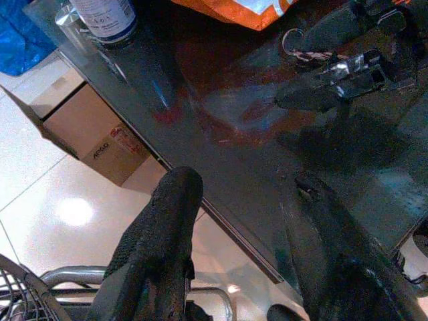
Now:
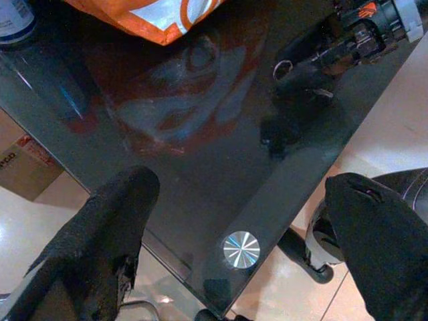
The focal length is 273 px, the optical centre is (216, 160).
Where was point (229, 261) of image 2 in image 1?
hidden
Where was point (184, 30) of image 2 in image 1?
[280, 12]
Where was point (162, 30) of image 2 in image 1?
[258, 14]
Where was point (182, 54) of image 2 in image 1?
[275, 39]
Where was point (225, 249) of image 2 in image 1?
hidden
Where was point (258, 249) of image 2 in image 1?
hidden
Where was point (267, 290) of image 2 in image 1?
hidden
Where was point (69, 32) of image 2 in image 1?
[164, 26]
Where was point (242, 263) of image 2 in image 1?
hidden
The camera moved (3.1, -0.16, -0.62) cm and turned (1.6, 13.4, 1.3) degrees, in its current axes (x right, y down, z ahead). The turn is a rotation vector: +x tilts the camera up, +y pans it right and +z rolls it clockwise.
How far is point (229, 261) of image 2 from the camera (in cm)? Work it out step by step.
Match in image 1: hidden, so can't triangulate
Depth ≈ 21.1 cm
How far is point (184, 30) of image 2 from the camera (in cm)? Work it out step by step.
Match in image 1: (280, 12)
Lens distortion: small
With the camera's turn undone = (280, 12) rotated by (-1.6, -13.4, -1.3) degrees = (211, 25)
Shift in x = 211 − 184 = 27 px
Pixels from centre = 211 − 216 = -5 px
Depth = (focal length × move right − pixels from centre × move ahead) / shift = (273 × 3.1 − (-5) × (-0.62)) / 27 = (846.3 − 3.1) / 27 = 843.2 / 27 = 31.2 cm
